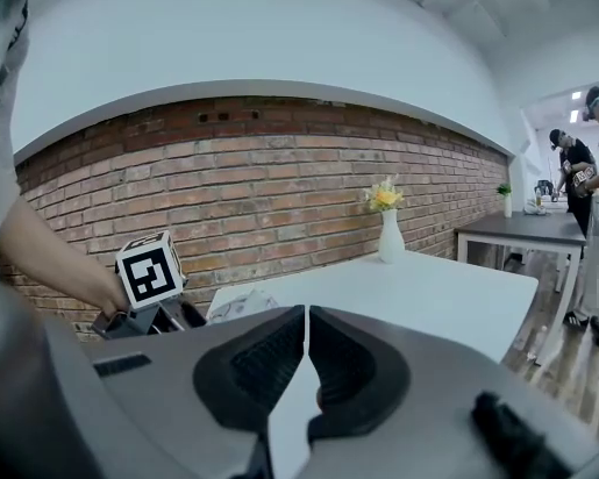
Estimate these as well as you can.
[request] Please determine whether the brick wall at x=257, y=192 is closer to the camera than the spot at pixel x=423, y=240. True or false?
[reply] true
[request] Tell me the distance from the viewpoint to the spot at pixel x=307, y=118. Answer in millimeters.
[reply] 617
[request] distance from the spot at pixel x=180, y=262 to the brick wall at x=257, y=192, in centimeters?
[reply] 37.6
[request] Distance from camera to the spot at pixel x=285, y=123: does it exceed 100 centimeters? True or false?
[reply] false
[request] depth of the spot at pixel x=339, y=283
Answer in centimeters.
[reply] 54.7
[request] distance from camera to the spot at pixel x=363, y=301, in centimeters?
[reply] 41.9
